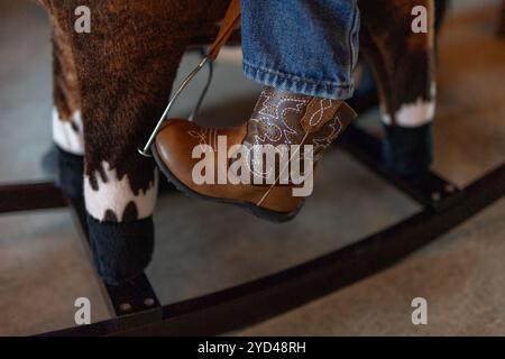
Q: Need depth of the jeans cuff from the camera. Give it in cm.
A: Estimated at 113.3 cm.
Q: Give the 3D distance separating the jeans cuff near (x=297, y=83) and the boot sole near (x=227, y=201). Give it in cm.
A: Best guess: 17.4 cm.
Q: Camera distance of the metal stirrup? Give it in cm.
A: About 117.8 cm.
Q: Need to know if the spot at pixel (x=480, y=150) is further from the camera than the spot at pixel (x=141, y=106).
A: yep
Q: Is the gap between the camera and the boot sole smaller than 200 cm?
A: yep
